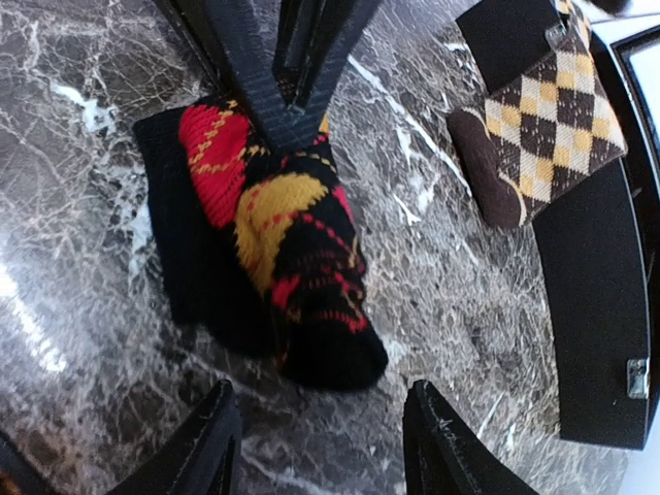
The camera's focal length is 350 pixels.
Keeping the sock located at (264, 265) visible while masking the marble, from which side of the image should a card slide in: left or right?
Left

If you stood facing the lens, would the sock located at (264, 265) be on your right compared to the marble?
No

